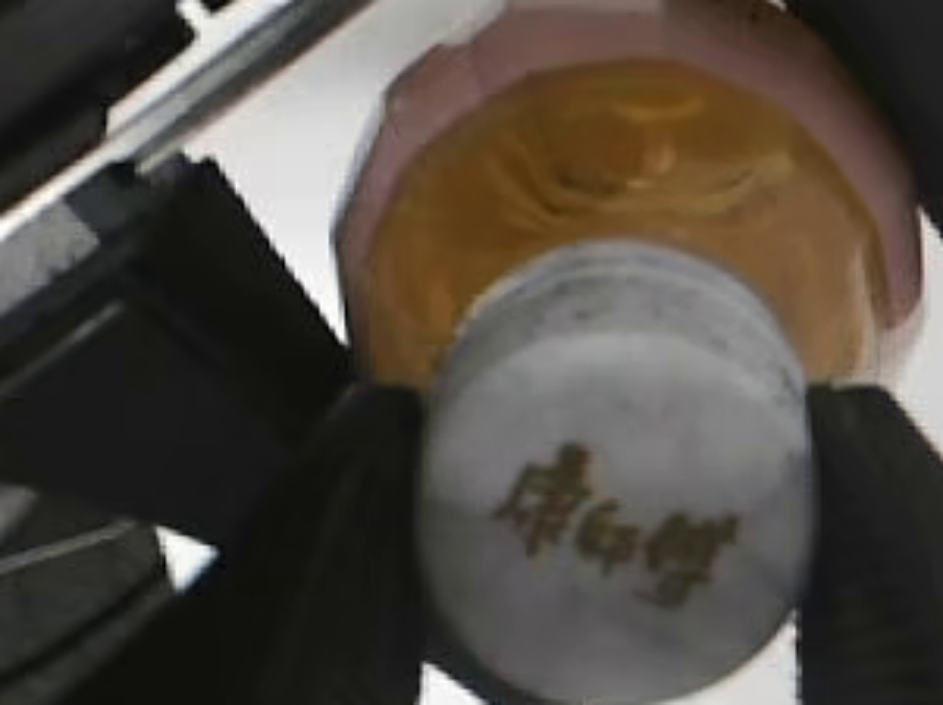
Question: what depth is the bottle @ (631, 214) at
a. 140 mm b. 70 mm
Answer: a.

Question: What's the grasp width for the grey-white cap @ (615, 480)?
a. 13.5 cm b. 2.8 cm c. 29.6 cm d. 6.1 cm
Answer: b.

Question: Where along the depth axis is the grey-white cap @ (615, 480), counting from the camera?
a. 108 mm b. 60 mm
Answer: a.

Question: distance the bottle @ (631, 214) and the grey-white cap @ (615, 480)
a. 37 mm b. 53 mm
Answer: a.

